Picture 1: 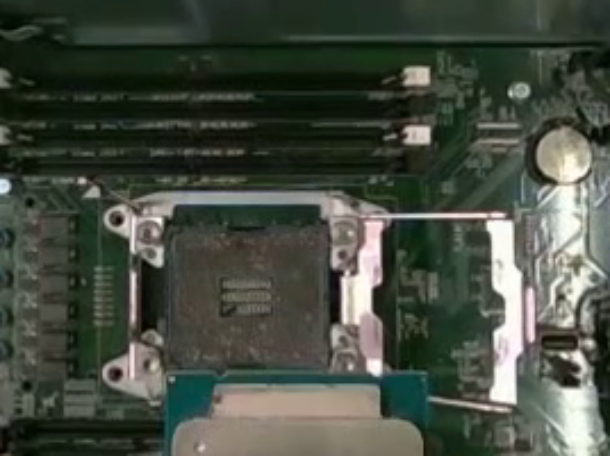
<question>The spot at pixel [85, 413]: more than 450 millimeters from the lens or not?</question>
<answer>no</answer>
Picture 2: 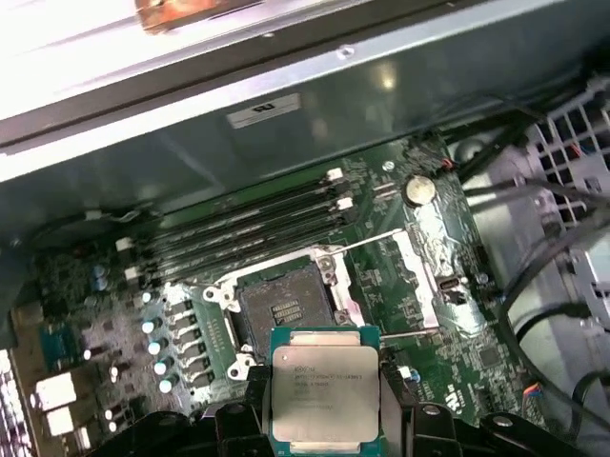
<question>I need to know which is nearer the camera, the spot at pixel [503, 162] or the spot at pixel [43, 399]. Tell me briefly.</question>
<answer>The spot at pixel [43, 399], by the look of it.</answer>
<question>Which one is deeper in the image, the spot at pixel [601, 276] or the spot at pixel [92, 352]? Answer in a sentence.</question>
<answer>The farther one is the spot at pixel [92, 352].</answer>
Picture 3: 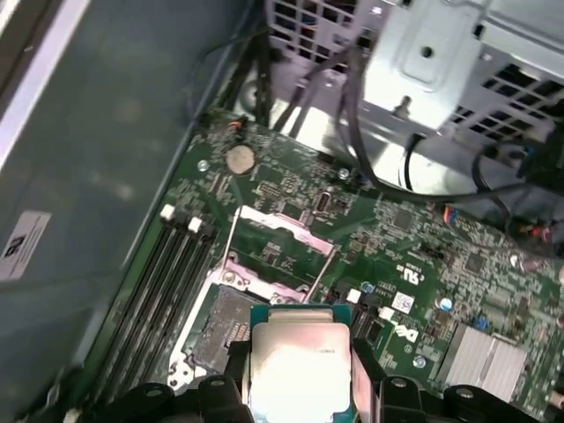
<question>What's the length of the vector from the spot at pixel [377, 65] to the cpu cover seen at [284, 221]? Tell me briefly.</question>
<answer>119 millimeters</answer>
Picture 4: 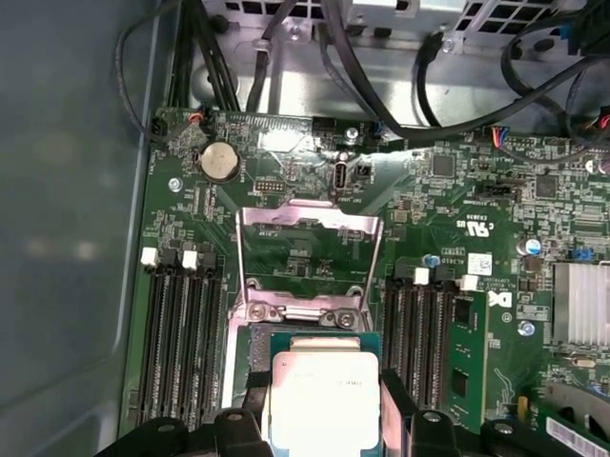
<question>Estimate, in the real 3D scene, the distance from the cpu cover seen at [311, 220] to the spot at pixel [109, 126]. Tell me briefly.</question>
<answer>About 107 millimeters apart.</answer>
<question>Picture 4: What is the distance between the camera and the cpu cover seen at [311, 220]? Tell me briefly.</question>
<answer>Around 205 millimeters.</answer>
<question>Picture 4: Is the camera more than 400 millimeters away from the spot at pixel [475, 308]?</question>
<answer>no</answer>
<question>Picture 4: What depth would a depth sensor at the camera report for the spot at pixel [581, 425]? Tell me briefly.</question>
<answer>About 153 millimeters from the camera.</answer>
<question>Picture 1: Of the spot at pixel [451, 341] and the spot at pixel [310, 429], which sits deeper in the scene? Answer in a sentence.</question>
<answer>That would be the spot at pixel [451, 341].</answer>
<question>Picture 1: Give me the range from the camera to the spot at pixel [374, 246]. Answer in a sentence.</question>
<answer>The spot at pixel [374, 246] sits about 329 millimeters away.</answer>
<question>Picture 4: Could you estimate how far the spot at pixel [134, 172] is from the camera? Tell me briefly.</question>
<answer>199 millimeters, roughly.</answer>
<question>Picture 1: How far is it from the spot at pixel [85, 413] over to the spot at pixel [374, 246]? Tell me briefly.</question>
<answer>Close to 120 millimeters.</answer>
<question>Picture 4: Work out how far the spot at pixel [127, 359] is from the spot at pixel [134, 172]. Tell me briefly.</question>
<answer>98 millimeters</answer>
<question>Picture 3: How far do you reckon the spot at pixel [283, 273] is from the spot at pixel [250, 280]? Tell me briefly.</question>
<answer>approx 24 millimeters</answer>
